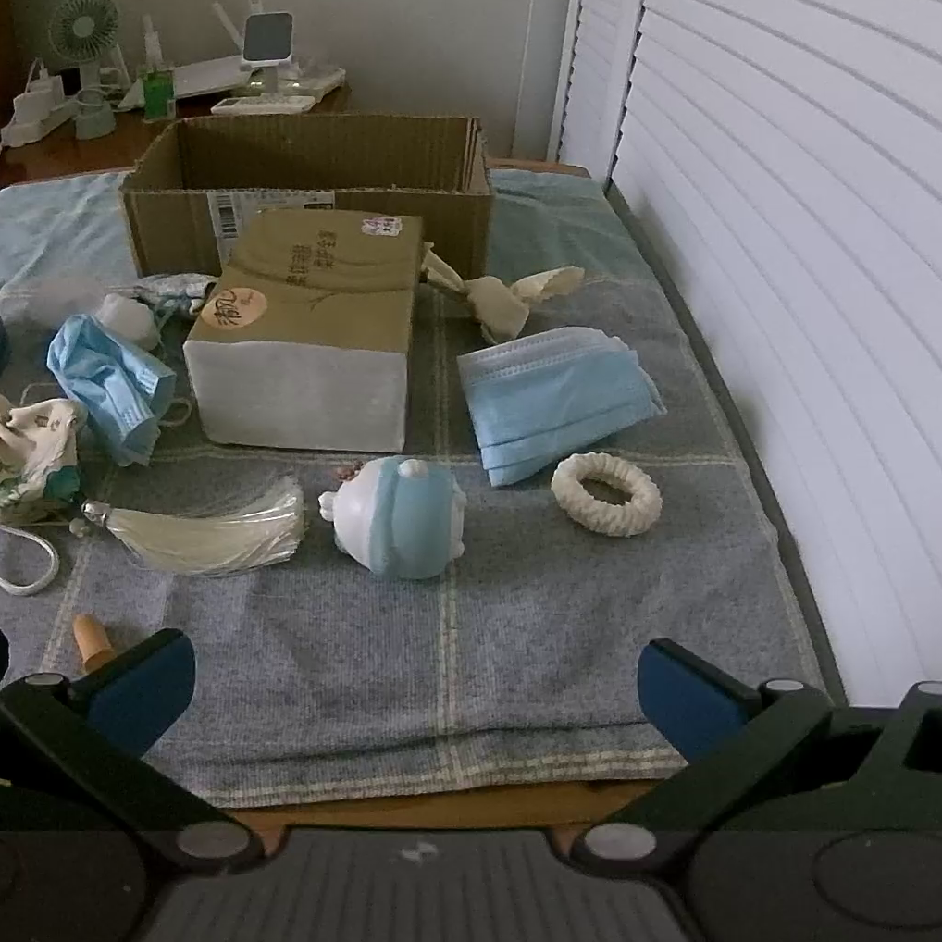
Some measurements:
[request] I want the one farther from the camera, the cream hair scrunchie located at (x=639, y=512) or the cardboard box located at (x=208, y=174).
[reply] Looks like the cardboard box.
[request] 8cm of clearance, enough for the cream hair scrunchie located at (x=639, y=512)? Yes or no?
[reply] yes
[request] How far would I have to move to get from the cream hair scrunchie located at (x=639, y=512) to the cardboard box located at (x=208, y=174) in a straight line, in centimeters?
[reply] About 40.3cm apart.
